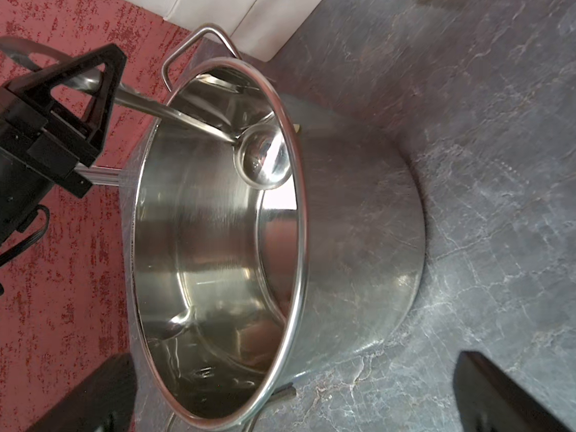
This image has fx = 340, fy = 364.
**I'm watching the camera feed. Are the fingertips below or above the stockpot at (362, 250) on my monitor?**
below

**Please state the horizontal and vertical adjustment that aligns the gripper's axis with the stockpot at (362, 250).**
0.047 metres to the right / 0.054 metres down

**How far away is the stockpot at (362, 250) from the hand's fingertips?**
0.142 metres

